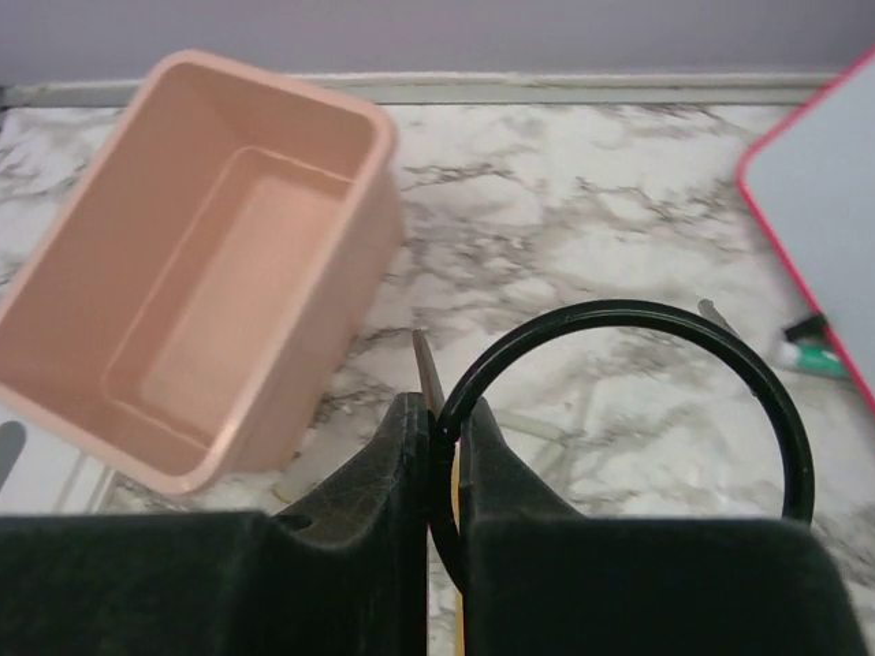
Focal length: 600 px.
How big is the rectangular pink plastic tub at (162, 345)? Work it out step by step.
True size: about 28.6 cm
Edge pixels: (100, 458), (315, 86)
Apparent size = sqrt((315 - 100)^2 + (458 - 86)^2) = 430 px
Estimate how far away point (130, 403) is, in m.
0.513
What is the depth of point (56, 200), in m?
0.618
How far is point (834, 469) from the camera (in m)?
0.435
